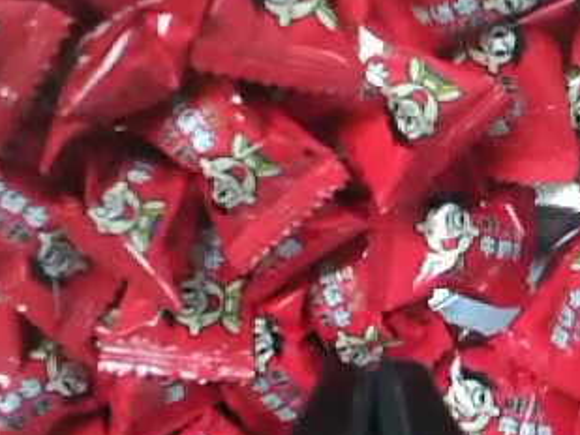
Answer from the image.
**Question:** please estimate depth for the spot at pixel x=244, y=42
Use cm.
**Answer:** The spot at pixel x=244, y=42 sits about 15.7 centimeters away.

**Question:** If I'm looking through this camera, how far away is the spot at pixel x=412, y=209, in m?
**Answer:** Approximately 0.179 meters.

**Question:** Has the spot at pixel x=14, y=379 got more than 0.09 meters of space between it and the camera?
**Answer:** Yes

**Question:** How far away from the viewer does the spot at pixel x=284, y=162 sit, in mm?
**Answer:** 167 millimeters.

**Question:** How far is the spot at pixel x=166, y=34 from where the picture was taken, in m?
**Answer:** About 0.158 meters.

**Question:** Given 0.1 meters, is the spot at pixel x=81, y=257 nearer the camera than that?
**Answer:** No

